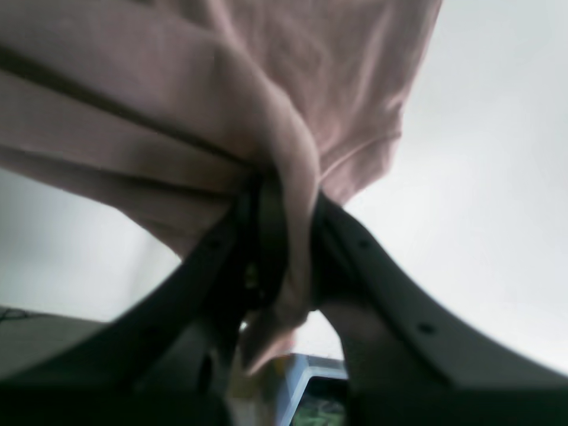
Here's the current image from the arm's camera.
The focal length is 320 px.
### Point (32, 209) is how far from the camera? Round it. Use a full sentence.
From the viewpoint of this photo, point (32, 209) is 16 centimetres away.

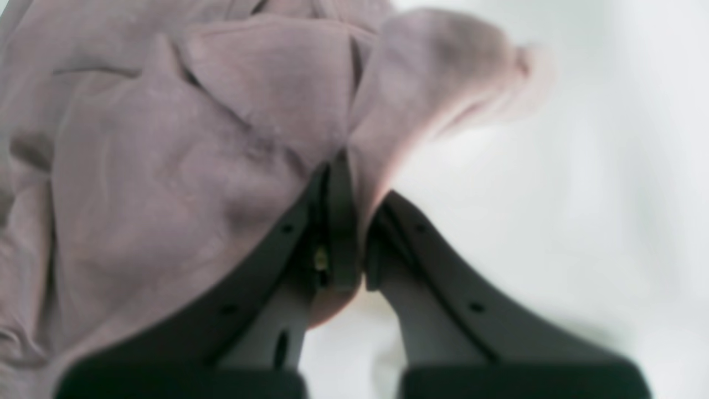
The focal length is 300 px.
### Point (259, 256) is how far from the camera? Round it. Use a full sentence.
From the viewpoint of this photo, point (259, 256) is 7 centimetres away.

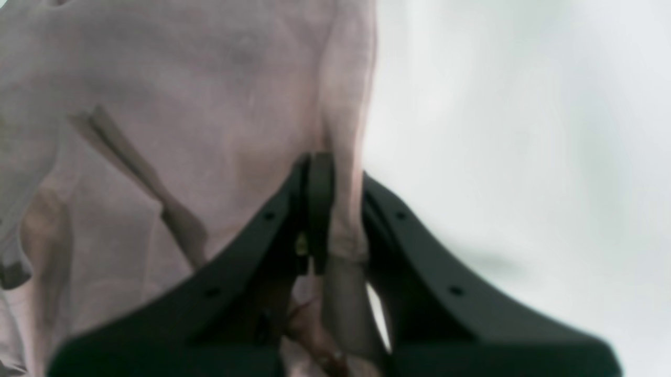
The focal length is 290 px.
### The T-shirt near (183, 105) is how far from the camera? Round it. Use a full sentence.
From the viewpoint of this photo, the T-shirt near (183, 105) is 14 centimetres away.

